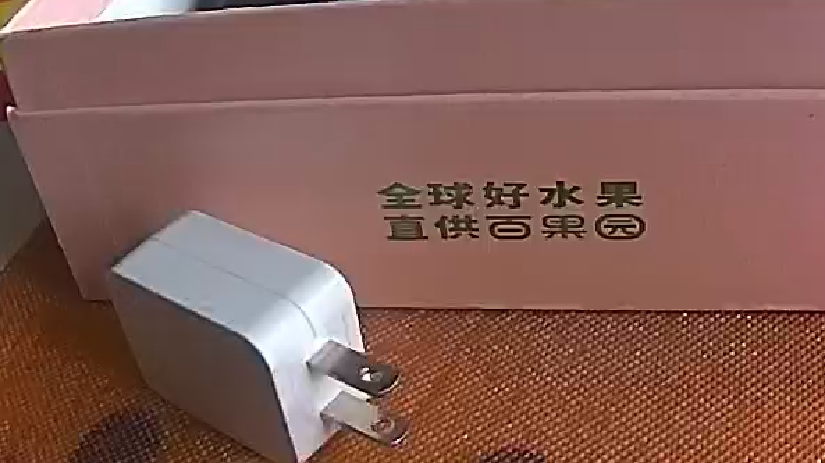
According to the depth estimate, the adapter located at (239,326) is seventeen centimetres from the camera.
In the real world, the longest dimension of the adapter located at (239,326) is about six centimetres.
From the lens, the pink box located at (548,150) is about eighteen centimetres away.
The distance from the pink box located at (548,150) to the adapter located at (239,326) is six centimetres.
